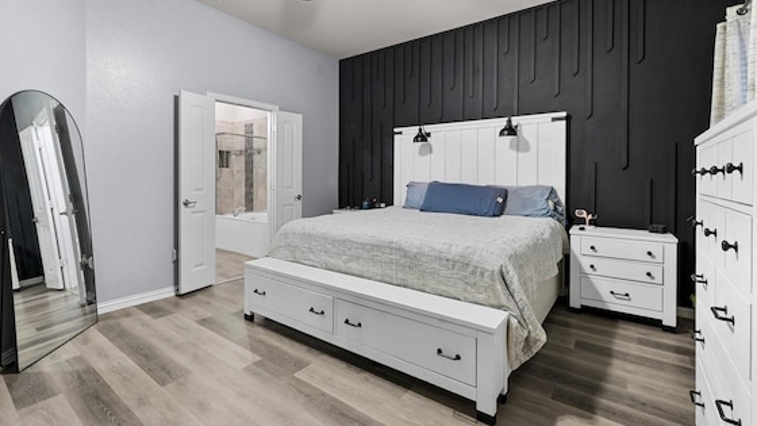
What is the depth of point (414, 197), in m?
4.070
